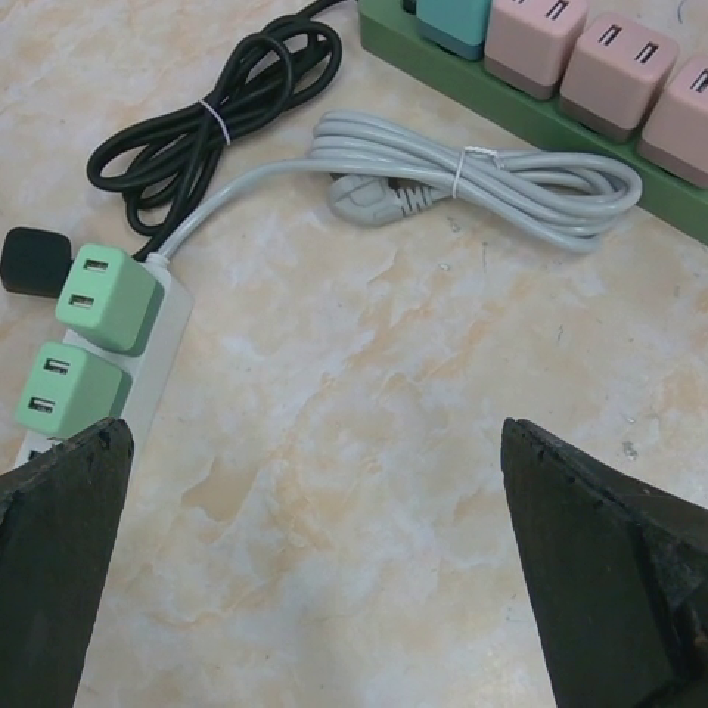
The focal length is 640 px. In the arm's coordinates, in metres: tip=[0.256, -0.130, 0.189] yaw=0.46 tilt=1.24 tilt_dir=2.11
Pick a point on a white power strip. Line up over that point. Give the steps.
White power strip: pixel (149, 368)
Where the gripper would land: (387, 517)
Gap right in the image ≈ -0.118 m
Gap up in the image ≈ 0.074 m
Image right, in the arm's axes = (cos(yaw), sin(yaw)) = (cos(0.46), sin(0.46)) = (0.896, 0.444)
Image up, in the arm's axes = (-sin(yaw), cos(yaw)) = (-0.444, 0.896)
Move = gap right * image right + gap up * image up = -0.118 * (0.896, 0.444) + 0.074 * (-0.444, 0.896) = (-0.139, 0.014) m
Target = tip + move = (0.256, -0.130) + (-0.139, 0.014) = (0.117, -0.116) m
Distance to move = sqrt((-0.139)^2 + 0.014^2) = 0.140 m
Lined up before moving (within 0.02 m)? 0.140 >= 0.02, so no
